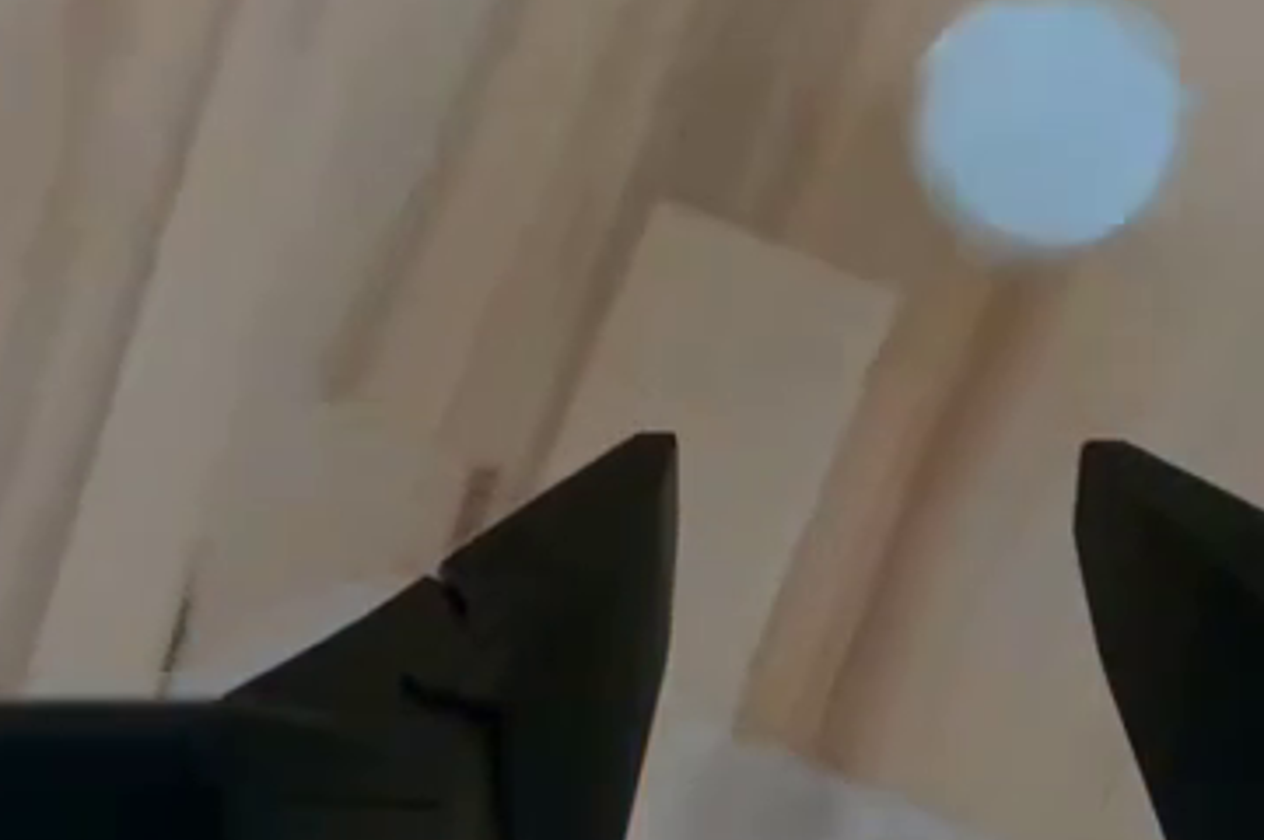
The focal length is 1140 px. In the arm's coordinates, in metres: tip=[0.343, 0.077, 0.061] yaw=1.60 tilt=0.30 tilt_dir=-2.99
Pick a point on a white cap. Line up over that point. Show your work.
White cap: pixel (1048, 71)
Where the gripper would land: (879, 403)
Offset right in the picture: about 0.015 m
Offset up in the picture: about 0.042 m
Picture right, in the arm's axes = (cos(yaw), sin(yaw)) = (cos(1.60), sin(1.60)) = (-0.029, 1.000)
Picture up, in the arm's axes = (-sin(yaw), cos(yaw)) = (-1.000, -0.029)
Move = offset right * picture right + offset up * picture up = 0.015 * (-0.029, 1.000) + 0.042 * (-1.000, -0.029) = (-0.042, 0.014) m
Target = tip + move = (0.343, 0.077) + (-0.042, 0.014) = (0.301, 0.091) m
Length of the move = sqrt((-0.042)^2 + 0.014^2) = 0.044 m
Lined up already (within 0.02 m)? 0.044 >= 0.02, so no
